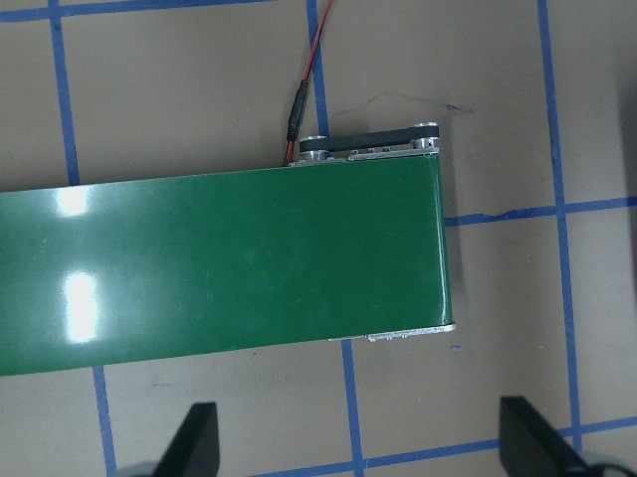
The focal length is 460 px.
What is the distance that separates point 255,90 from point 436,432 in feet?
1.299

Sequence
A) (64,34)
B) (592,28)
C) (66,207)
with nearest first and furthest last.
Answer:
(66,207) < (64,34) < (592,28)

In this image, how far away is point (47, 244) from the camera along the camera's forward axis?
1.241ft

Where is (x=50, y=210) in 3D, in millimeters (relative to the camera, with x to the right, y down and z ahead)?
(-223, -23, 377)

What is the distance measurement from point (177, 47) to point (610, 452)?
2.041 feet

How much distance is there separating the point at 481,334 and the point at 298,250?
225 millimetres

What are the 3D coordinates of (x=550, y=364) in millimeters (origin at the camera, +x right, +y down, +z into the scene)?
(244, 135, 491)

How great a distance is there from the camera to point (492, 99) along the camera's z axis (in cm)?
47.0

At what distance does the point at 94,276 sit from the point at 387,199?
10.05 inches

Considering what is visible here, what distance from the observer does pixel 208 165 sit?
0.447 meters

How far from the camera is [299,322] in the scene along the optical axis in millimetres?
397

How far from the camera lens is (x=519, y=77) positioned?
0.471 metres

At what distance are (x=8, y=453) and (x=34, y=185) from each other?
0.262 meters

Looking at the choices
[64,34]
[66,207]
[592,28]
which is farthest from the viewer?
[592,28]

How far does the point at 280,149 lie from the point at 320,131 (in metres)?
0.044

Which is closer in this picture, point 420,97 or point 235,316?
point 235,316

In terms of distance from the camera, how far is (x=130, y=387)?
0.451m

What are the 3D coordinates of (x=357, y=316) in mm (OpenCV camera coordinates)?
(31, 68, 400)

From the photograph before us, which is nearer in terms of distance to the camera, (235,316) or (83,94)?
(235,316)

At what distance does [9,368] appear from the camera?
379 mm

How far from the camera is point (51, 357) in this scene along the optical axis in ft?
1.253

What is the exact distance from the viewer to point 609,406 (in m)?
0.500

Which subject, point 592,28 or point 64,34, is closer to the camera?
point 64,34
